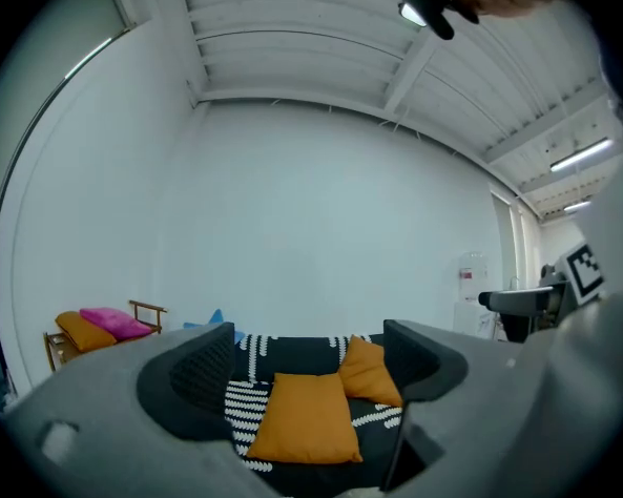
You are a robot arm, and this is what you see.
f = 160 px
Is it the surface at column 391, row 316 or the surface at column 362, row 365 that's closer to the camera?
surface at column 362, row 365

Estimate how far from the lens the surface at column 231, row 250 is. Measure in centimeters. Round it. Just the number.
102

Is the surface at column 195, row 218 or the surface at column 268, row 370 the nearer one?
surface at column 268, row 370

